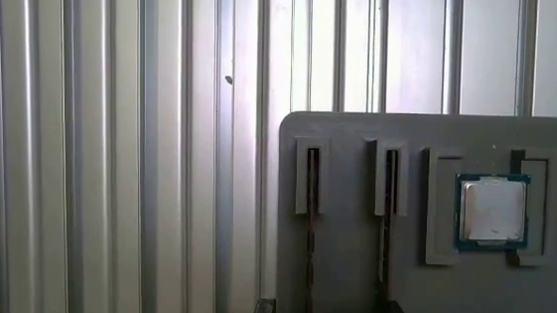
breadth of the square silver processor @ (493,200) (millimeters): 32
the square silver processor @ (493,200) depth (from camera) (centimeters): 19.0
